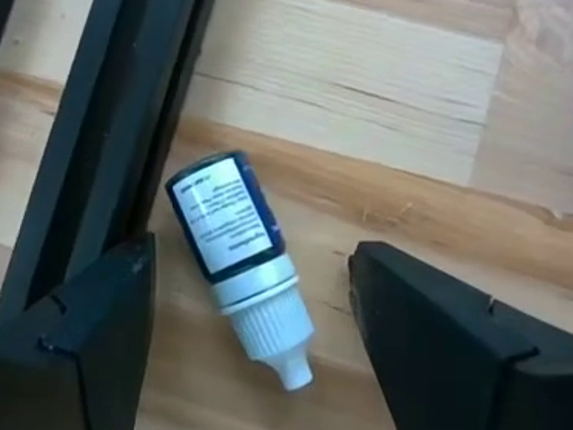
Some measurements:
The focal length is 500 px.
Operator: Actual length of the small bottle @ (234, 236), please. I need it in centimetres.
Robot: Around 5.1 cm.
Operator: Camera distance of the wood table @ (395, 73)? I need it in centimetres.
Robot: Around 11.2 cm.
Operator: How much distance lies between the small bottle @ (234, 236) and the black frame rail @ (120, 90), point to point? I need it in centimetres.
Robot: Around 4.1 cm.
Operator: Depth to the small bottle @ (234, 236), please. I need it in centimetres.
Robot: Around 10.0 cm.
